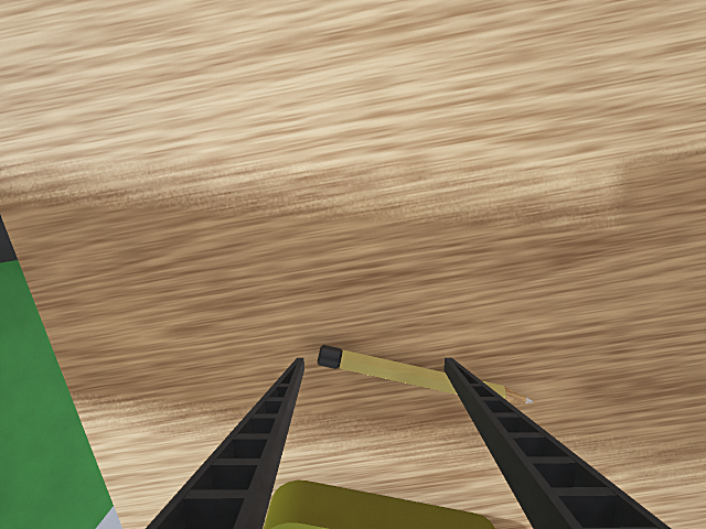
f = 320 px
In camera coordinates, pixel x=370, y=289 has a depth of 13.7 cm.
In camera coordinates, the pencil near x=400, y=371 has a depth of 13.5 cm.
In camera coordinates, pixel x=599, y=347 has a depth of 14.1 cm.
